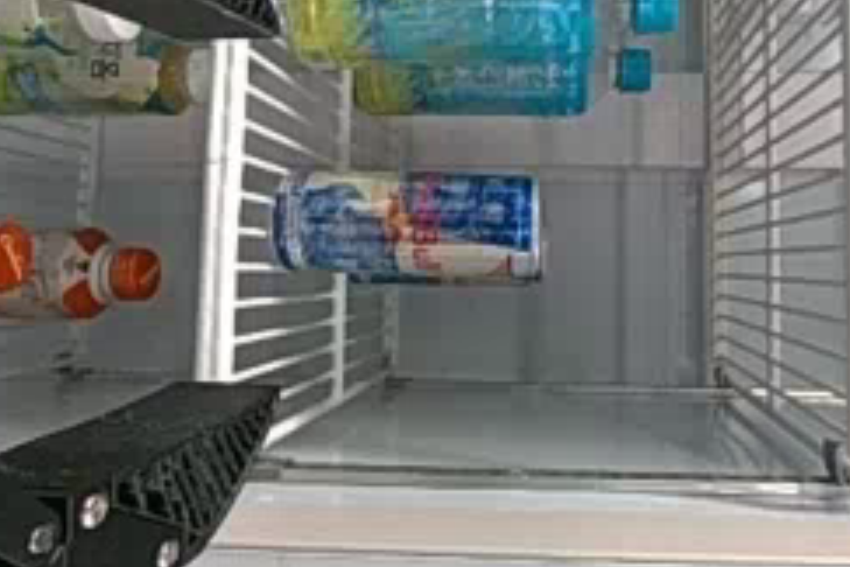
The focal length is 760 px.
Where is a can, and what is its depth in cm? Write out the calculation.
Location: (411, 225)
Edges: (271, 227), (536, 227)
Size in the image = 536 - 271 = 265 px
Physical size ~ 13.4 cm
Depth = focal length * physical size / size in the image = 760 * 13.4 / 265 = 38.4 cm
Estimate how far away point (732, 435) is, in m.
0.473
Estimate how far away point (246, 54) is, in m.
0.343
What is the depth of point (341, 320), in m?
0.497
